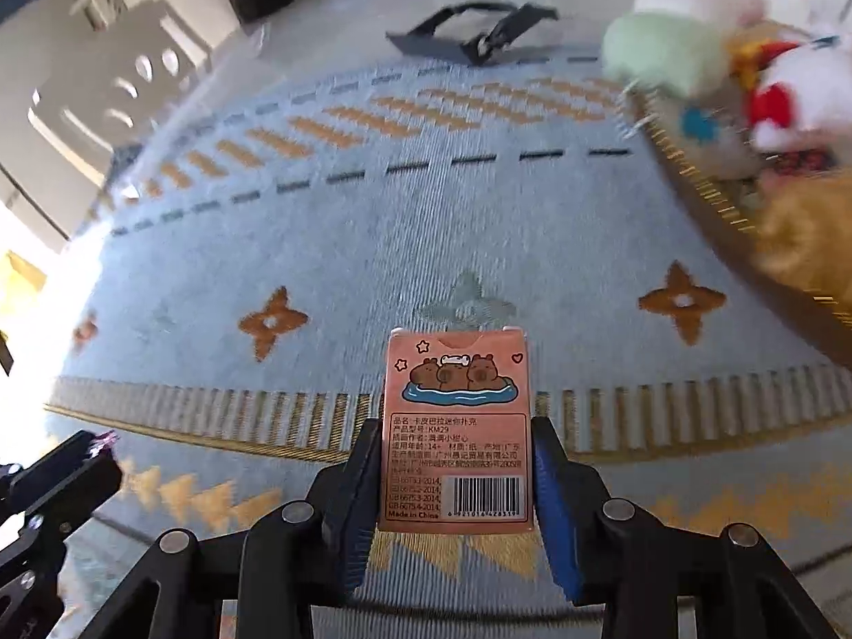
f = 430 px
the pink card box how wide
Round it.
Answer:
4 centimeters
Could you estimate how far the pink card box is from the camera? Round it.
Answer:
11 centimeters
